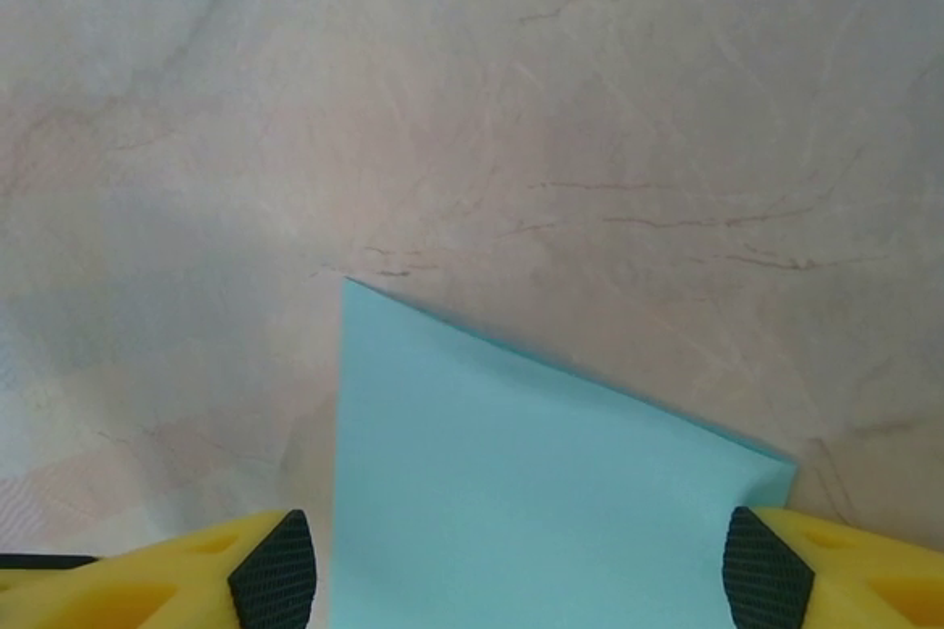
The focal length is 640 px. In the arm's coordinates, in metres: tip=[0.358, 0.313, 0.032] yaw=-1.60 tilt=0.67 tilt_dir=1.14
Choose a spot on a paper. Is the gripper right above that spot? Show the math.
Paper: pixel (517, 526)
Spot straight below the gripper: (587, 485)
Error right in the image: about -0.016 m
Error up in the image: about -0.013 m
Image right, in the arm's axes = (cos(yaw), sin(yaw)) = (cos(-1.60), sin(-1.60)) = (-0.029, -1.000)
Image up, in the arm's axes = (-sin(yaw), cos(yaw)) = (1.000, -0.029)
Move = error right * image right + error up * image up = -0.016 * (-0.029, -1.000) + (-0.013) * (1.000, -0.029) = (-0.013, 0.016) m
Target = tip + move = (0.358, 0.313) + (-0.013, 0.016) = (0.345, 0.329) m
Distance to move = sqrt((-0.013)^2 + 0.016^2) = 0.021 m
Lined up (within 0.02 m)? 0.021 >= 0.02, so no
